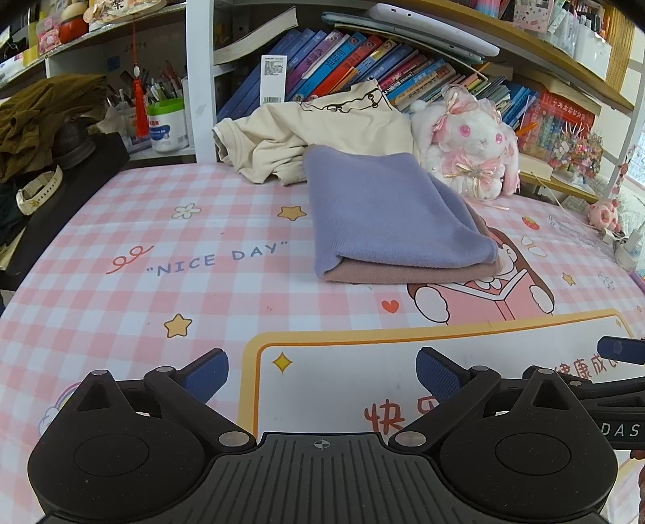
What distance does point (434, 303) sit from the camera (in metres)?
0.28

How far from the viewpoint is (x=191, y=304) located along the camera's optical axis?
0.25 m

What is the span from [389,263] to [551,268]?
271mm

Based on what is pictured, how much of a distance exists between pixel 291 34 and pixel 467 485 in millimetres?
591

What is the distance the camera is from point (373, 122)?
433mm

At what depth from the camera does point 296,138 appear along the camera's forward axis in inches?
16.71

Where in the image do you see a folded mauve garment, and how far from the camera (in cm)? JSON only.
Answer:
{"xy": [407, 274], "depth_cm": 28.4}

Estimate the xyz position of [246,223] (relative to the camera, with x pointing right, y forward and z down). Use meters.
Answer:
(-0.091, 0.346, -0.066)

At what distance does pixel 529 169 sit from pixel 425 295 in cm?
47.7

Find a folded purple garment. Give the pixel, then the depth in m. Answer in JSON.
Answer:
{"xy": [387, 213], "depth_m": 0.302}

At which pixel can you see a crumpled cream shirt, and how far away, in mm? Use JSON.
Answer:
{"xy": [322, 129], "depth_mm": 424}

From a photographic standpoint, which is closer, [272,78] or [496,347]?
[496,347]

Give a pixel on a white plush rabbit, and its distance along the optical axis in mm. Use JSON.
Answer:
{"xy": [471, 153], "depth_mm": 399}

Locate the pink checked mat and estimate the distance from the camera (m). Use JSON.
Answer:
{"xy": [161, 225], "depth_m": 0.334}

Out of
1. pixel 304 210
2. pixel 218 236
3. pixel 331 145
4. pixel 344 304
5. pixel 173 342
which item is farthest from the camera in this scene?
pixel 331 145

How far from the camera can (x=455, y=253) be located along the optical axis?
0.900 ft

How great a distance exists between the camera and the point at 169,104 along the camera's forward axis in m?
0.45

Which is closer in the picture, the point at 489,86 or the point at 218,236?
the point at 218,236

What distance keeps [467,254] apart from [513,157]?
0.968ft

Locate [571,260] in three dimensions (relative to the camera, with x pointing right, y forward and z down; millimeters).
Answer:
(398, 362, -29)

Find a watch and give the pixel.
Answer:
(36, 193)

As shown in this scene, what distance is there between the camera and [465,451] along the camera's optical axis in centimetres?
4.9

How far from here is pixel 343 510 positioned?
0.04 meters
